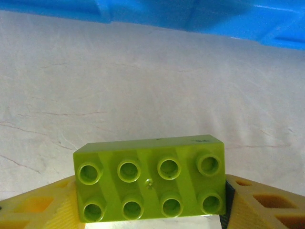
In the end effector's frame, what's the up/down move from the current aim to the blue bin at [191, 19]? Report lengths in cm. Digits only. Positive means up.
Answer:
7.5
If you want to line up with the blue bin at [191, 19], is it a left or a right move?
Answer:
right
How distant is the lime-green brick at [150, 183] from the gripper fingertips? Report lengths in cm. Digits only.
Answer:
1.8
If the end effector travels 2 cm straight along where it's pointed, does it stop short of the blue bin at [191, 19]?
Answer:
yes
